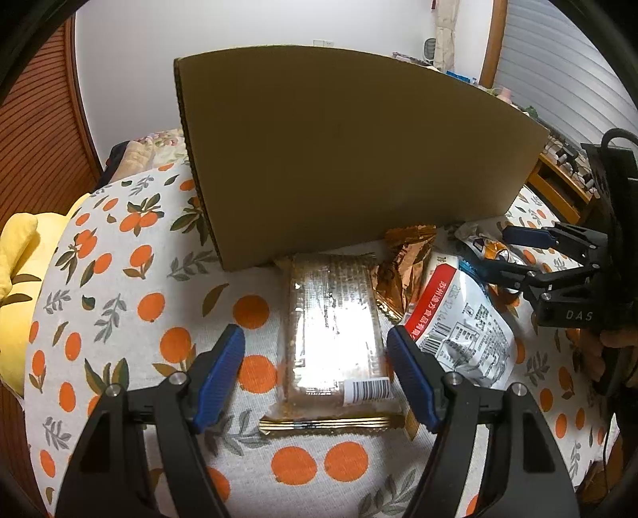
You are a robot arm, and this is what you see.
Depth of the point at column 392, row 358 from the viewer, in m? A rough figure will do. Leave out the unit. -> 0.10
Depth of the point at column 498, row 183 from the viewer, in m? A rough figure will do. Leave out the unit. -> 0.17
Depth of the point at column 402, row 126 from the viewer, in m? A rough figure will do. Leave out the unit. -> 0.10
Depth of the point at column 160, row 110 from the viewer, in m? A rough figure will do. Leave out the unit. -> 1.29
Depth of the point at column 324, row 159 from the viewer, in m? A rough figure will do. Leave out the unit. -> 0.10
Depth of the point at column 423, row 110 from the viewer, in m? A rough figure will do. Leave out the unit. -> 0.09
